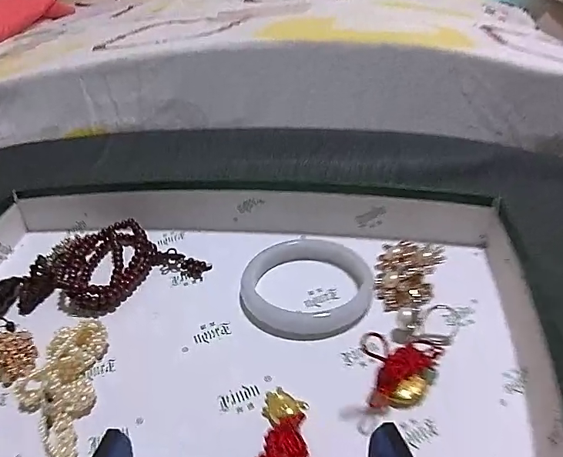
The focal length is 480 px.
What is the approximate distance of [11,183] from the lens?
433mm

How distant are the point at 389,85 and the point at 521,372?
0.34 m

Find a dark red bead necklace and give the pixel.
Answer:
[107, 266]

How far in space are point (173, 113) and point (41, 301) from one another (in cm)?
32.0

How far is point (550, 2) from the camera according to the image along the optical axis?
4.946ft

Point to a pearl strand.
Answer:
(68, 381)

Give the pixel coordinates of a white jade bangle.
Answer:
[307, 287]

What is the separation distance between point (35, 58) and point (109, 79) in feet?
0.98

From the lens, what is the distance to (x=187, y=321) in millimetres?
235

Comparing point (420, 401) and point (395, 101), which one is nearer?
point (420, 401)

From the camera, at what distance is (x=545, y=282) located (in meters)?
0.26

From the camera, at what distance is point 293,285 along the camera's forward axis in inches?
10.01

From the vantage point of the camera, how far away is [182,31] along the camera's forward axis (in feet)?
2.12

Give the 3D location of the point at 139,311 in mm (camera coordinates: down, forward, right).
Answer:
(43, 244, -76)

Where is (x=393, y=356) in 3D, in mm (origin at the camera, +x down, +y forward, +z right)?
(54, 196, 49)

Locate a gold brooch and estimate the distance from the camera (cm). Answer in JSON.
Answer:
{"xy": [11, 355], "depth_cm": 21.0}

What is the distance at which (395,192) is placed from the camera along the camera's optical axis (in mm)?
277

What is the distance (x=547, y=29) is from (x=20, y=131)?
1.87 m

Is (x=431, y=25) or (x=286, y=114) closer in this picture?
(x=286, y=114)

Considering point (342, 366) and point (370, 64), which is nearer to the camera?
point (342, 366)

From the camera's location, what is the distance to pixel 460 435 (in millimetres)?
172
